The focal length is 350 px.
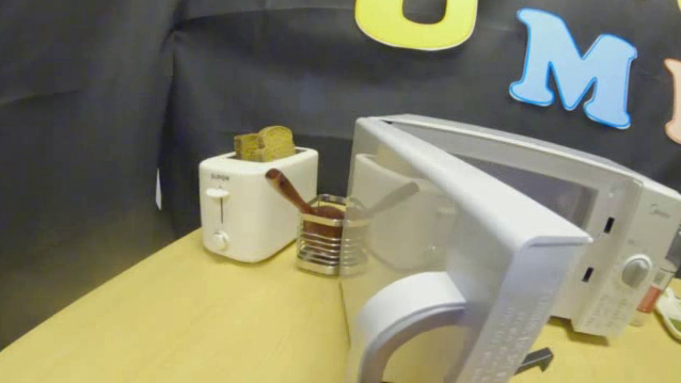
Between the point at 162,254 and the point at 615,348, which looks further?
the point at 162,254

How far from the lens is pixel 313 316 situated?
1.268ft

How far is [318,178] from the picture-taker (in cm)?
81.0

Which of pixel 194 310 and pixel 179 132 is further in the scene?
pixel 179 132

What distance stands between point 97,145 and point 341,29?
2.055ft

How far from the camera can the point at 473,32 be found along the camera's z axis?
678 millimetres

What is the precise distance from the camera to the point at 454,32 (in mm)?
687

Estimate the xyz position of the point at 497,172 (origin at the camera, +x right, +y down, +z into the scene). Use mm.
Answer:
(170, -29, 344)

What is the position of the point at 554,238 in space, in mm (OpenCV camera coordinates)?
(65, 14, 88)

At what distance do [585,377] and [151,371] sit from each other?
0.496 meters

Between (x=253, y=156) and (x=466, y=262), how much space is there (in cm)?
45.4

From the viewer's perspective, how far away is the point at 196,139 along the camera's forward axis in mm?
823

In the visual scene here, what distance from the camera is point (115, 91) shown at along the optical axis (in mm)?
652

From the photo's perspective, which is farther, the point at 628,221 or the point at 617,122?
the point at 617,122

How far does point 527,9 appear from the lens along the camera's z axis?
63.1 cm

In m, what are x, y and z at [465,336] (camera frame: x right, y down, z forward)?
(0.043, 0.056, 0.102)

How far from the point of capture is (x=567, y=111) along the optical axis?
0.678 m

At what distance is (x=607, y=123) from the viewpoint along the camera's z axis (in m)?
0.655

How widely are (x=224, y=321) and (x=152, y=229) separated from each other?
1.975 feet

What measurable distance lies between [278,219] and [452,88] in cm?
51.7

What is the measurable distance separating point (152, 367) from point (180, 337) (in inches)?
2.27

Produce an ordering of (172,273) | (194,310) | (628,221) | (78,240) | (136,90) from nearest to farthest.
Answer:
(628,221), (194,310), (172,273), (78,240), (136,90)

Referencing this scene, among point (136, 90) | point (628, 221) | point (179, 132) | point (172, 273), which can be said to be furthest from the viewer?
point (179, 132)
